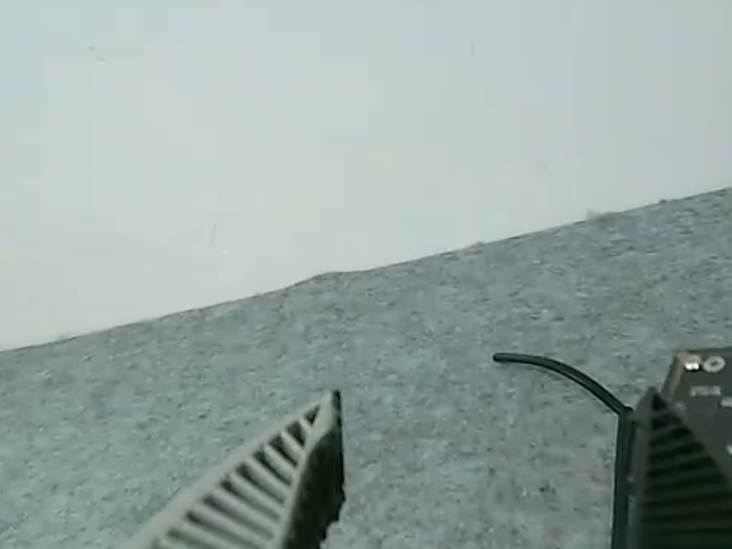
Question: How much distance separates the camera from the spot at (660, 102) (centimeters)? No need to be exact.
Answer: 41

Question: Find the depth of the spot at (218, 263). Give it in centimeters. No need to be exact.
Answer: 48

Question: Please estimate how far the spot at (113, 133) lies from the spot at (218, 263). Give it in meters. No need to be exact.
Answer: 0.10

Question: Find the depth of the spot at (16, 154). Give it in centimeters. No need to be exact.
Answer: 45

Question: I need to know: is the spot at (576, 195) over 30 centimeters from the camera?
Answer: yes

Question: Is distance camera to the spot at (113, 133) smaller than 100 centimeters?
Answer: yes

